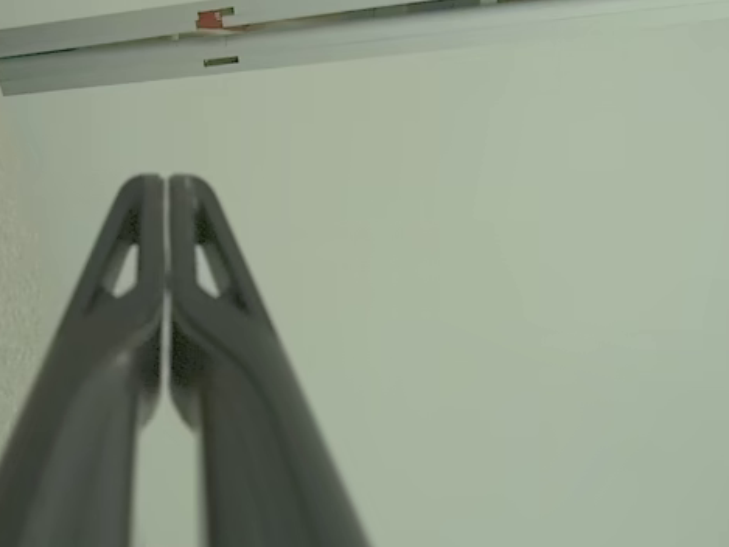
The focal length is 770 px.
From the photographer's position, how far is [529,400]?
3.599 feet

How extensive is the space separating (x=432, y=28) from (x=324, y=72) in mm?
109

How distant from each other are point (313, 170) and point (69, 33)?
0.296 meters

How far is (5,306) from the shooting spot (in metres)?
0.362

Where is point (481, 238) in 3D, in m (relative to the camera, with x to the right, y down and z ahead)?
(0.123, -0.042, 0.918)

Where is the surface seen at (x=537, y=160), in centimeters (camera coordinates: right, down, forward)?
(17.4, -12.1, 86.4)

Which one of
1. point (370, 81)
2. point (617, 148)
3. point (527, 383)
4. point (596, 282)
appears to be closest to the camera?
point (370, 81)

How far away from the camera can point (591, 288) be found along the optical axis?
0.987 m

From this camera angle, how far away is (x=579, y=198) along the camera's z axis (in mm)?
903

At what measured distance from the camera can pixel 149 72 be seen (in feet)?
2.386

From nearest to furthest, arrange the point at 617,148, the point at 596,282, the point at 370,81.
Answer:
the point at 370,81, the point at 617,148, the point at 596,282

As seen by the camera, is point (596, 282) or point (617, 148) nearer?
point (617, 148)

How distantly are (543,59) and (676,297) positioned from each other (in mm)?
365

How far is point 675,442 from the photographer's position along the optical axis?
118.4cm

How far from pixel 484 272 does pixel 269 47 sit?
377mm

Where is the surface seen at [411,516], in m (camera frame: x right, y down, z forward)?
(0.057, 0.351, 1.233)

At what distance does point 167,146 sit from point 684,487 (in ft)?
2.897

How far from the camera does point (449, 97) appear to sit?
798 millimetres

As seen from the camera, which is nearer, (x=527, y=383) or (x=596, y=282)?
(x=596, y=282)

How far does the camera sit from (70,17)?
0.668m

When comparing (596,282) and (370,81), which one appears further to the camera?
(596,282)

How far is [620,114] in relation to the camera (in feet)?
2.765

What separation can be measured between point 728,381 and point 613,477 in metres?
0.210
